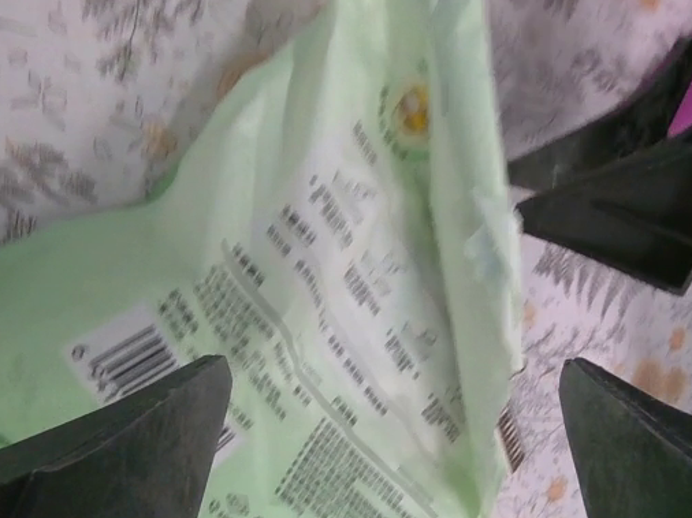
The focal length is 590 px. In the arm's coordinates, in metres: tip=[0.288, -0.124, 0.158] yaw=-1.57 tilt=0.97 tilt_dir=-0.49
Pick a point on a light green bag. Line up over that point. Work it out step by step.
Light green bag: at (313, 260)
Going straight down, the gripper lands at: (270, 334)
Gap right in the image ≈ 0.016 m
Gap up in the image ≈ 0.027 m
Image right, in the arm's axes = (cos(yaw), sin(yaw)) = (cos(-1.57), sin(-1.57)) = (0.001, -1.000)
Image up, in the arm's axes = (-sin(yaw), cos(yaw)) = (1.000, 0.001)
Move = gap right × image right + gap up × image up = 0.016 × (0.001, -1.000) + 0.027 × (1.000, 0.001) = (0.027, -0.016) m
Goal = tip + move = (0.288, -0.124) + (0.027, -0.016) = (0.315, -0.140) m
Distance to move = √(0.027² + (-0.016)²) = 0.031 m
Already lined up (within 0.02 m)? 0.031 ≥ 0.02, so no
